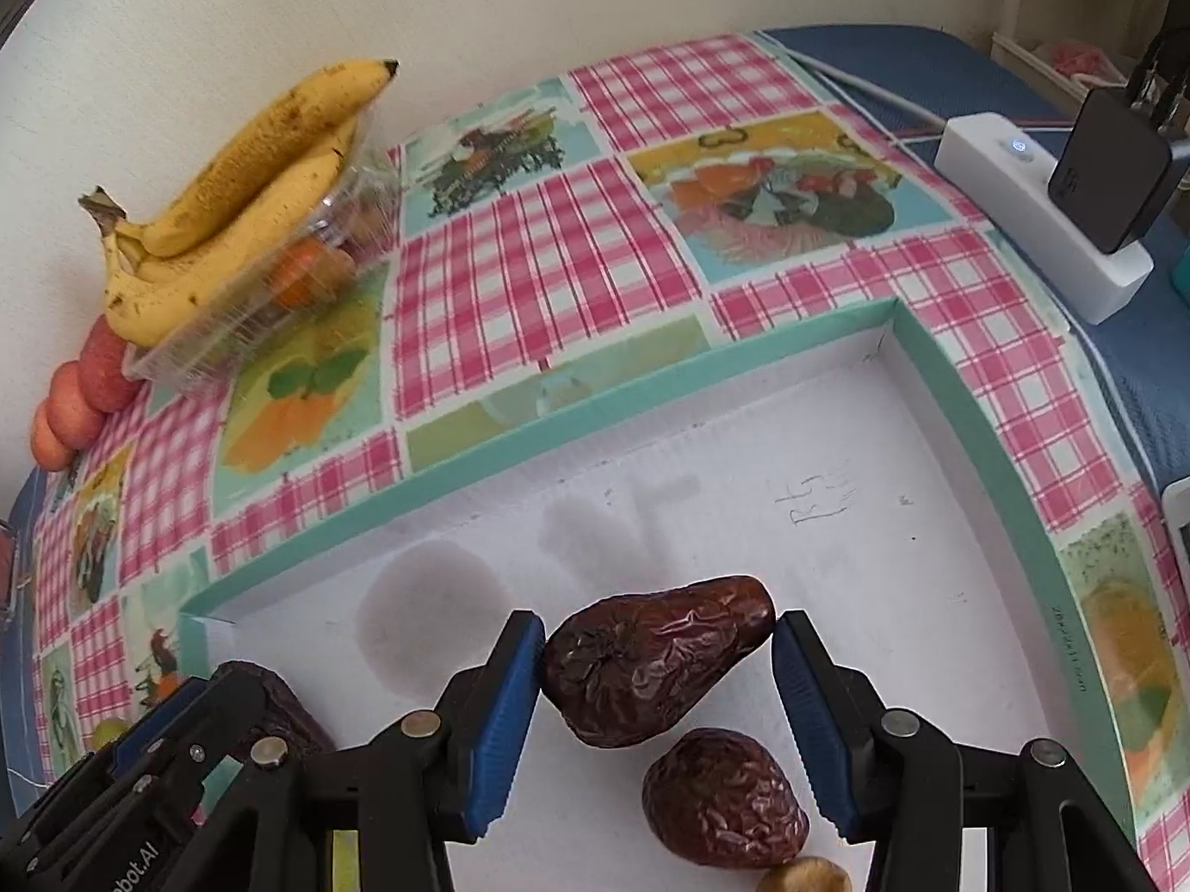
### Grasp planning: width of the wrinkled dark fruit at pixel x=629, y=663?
approx. 2.8 centimetres

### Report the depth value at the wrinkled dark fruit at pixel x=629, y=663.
approx. 10.1 centimetres

